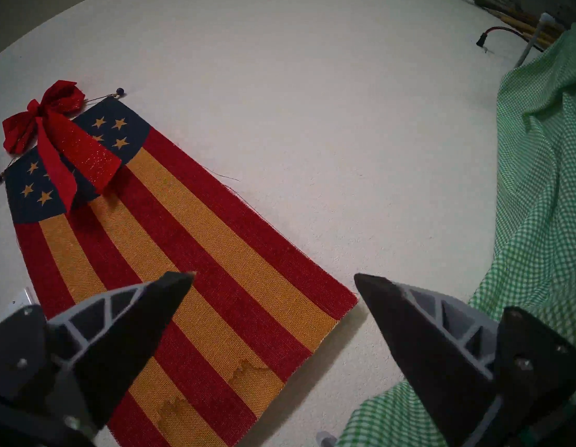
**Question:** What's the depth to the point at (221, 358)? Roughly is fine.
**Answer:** 0.31 m

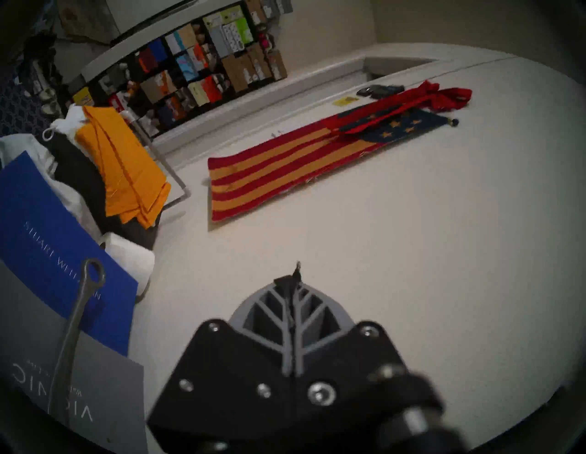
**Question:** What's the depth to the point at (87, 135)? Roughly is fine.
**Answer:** 0.33 m

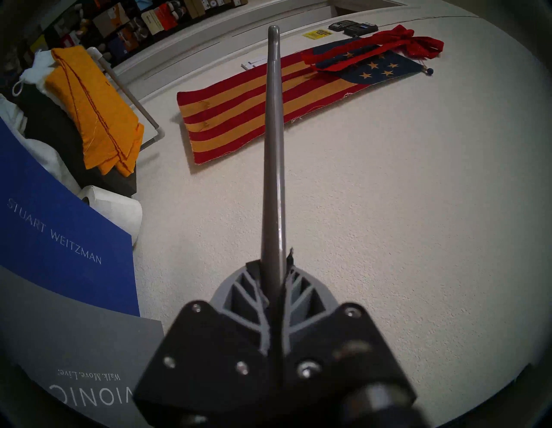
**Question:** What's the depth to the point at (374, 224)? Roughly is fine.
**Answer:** 0.34 m

